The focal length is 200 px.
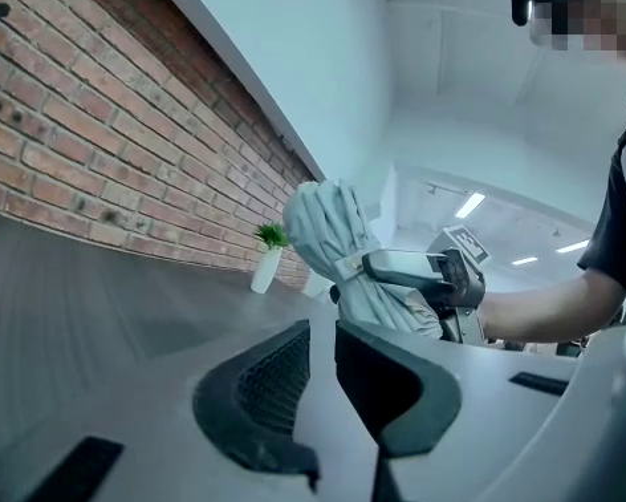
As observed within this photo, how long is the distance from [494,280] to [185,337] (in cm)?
596.2

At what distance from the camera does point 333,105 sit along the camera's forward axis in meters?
0.929

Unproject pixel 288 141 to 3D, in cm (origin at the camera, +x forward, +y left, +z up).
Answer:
(93.7, 13.2, 56.2)

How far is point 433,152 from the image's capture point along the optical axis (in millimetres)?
1624

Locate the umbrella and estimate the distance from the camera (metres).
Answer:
[332, 234], 0.179 metres

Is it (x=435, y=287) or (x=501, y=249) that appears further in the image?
(x=501, y=249)

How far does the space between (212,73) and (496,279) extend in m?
6.127

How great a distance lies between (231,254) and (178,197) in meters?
0.380

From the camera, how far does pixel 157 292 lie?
1.386 ft

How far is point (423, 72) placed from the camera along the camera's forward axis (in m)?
1.466

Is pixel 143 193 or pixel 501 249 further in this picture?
pixel 501 249

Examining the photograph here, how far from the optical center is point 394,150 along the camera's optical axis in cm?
178.5

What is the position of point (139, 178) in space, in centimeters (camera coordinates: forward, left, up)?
(46.1, 50.9, 19.5)

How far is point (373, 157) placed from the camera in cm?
183.5

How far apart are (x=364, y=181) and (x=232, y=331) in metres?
1.764

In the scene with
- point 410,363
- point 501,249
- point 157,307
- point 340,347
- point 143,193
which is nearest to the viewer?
point 410,363

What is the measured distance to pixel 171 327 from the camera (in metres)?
0.343

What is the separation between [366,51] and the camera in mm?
970
